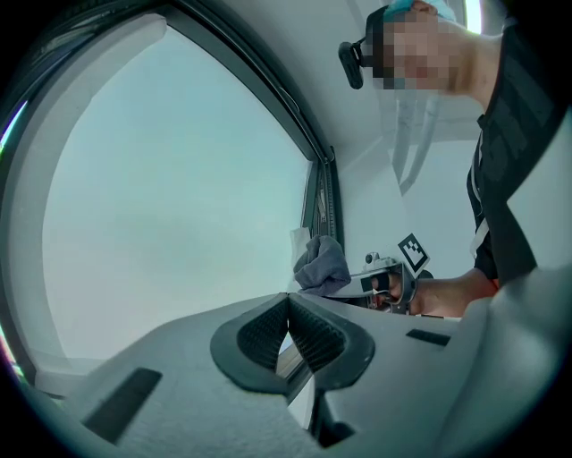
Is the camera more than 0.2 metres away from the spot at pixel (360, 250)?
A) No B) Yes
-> B
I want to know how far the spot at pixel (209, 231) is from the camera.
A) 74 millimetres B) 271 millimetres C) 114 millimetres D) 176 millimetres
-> B
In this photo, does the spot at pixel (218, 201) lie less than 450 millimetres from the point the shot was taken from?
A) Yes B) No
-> A
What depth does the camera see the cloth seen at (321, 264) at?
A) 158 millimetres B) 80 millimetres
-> A
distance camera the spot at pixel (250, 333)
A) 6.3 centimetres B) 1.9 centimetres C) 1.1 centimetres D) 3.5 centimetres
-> A
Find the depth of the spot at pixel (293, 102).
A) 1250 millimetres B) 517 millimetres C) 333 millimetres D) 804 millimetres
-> C
